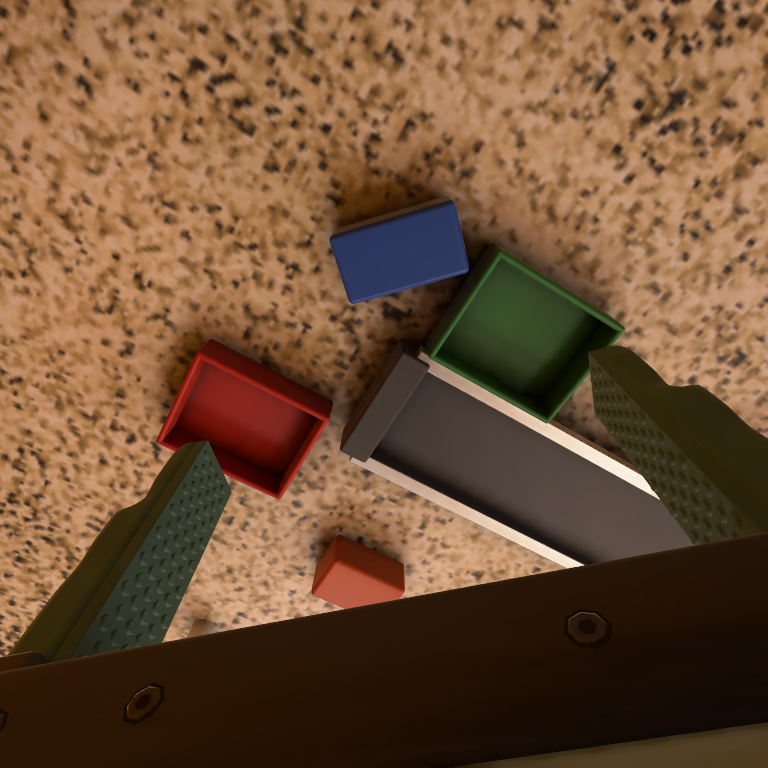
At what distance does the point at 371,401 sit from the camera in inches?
12.60

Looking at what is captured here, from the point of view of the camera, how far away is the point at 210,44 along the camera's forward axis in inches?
10.52

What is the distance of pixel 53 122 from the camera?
28.3 centimetres

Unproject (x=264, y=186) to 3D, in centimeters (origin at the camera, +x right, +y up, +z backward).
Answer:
(-6.8, 11.2, -29.5)

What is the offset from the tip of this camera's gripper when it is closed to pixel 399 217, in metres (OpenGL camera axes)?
(0.004, 0.100, -0.123)

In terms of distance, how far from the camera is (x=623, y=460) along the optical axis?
0.346 meters

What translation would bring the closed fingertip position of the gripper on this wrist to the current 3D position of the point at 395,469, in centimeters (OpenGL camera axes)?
(0.4, -4.4, -19.2)

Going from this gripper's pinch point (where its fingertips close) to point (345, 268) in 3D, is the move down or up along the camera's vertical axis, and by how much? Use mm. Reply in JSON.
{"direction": "up", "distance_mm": 76}

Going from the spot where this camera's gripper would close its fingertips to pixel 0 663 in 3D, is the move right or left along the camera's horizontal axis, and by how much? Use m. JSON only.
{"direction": "left", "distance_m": 0.067}

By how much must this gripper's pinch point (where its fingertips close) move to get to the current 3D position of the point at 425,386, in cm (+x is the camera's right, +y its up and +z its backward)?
(2.2, 1.1, -17.7)

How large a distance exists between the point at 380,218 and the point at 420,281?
4.1 cm

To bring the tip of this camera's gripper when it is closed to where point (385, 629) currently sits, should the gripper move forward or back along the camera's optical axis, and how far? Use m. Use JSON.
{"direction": "back", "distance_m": 0.092}

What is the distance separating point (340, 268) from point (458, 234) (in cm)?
6.6

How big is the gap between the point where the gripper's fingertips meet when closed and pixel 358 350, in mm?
188

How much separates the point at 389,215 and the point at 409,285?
40 millimetres

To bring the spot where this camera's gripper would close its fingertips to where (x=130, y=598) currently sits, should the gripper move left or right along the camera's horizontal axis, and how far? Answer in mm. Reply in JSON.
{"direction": "left", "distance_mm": 56}

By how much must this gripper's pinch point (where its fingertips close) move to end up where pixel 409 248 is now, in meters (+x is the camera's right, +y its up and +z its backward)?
(0.010, 0.085, -0.129)

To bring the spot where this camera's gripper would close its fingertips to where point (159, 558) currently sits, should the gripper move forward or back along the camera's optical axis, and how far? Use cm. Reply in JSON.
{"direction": "back", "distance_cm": 3.3}

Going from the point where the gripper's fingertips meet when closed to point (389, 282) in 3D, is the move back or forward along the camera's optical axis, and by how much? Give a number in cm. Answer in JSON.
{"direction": "forward", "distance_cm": 13.7}

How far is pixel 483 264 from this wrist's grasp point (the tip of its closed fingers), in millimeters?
173
